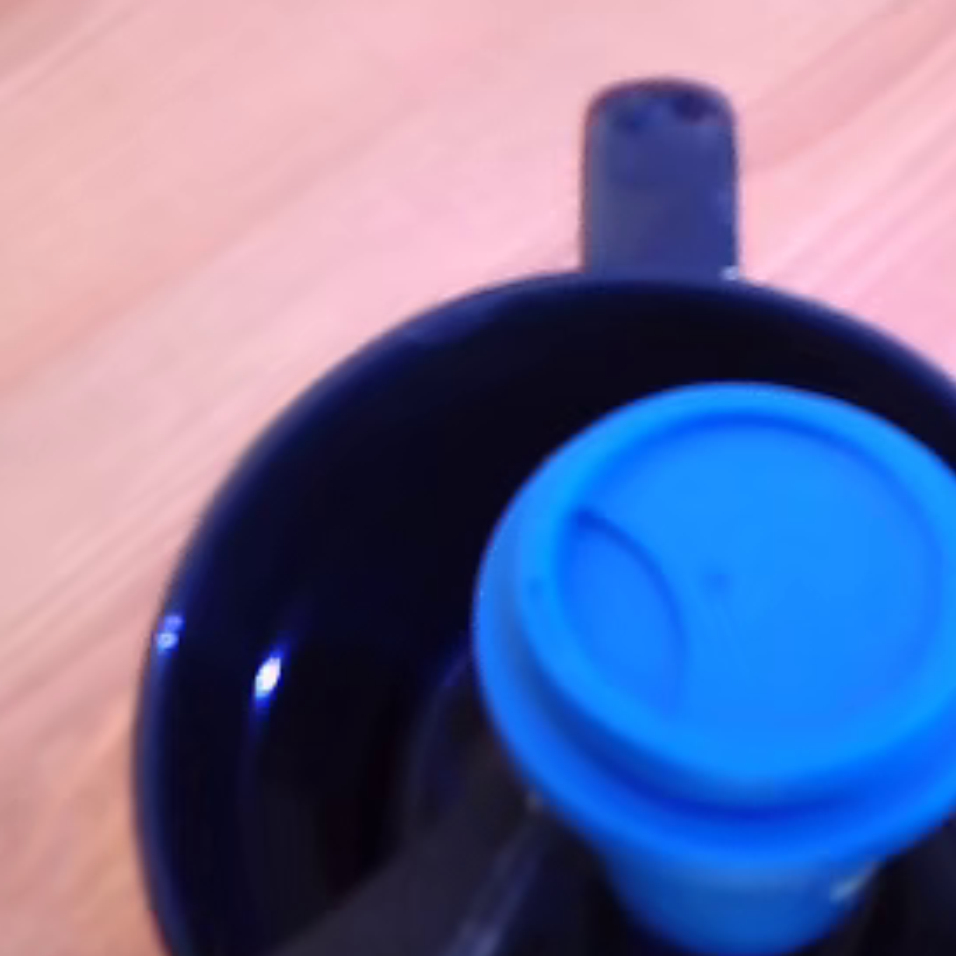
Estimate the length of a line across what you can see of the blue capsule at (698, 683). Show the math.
Actual span ≈ 3.4 cm
Opposite edges: (559, 814), (938, 460)
Apparent span = √((938 − 559)² + (814 − 460)²) = 519 px
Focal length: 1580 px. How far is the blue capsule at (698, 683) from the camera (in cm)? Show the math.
Depth = focal length × actual span ÷ apparent span = 1580 × 3.4 ÷ 519 = 10.4 cm
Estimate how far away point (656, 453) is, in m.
0.108
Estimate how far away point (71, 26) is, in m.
0.252
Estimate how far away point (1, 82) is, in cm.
24.9
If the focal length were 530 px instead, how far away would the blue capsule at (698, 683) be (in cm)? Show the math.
Depth = focal length × actual span ÷ apparent span = 530 × 3.4 ÷ 519 = 3.5 cm
